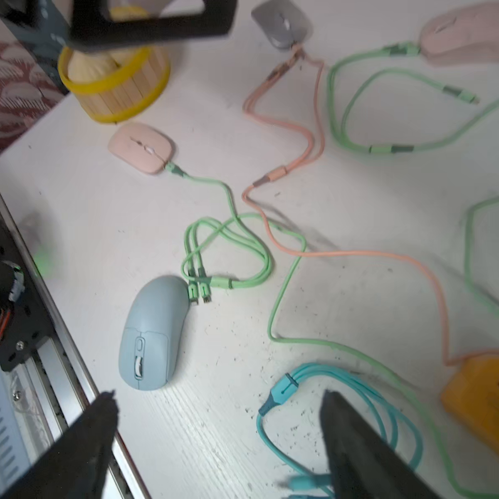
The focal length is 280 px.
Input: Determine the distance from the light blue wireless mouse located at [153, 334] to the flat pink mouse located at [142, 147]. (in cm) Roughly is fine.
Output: 24
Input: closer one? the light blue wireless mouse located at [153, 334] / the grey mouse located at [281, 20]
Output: light blue wireless mouse
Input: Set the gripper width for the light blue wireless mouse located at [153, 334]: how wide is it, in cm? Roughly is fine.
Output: 6
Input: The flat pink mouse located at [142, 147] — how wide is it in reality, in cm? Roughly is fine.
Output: 6
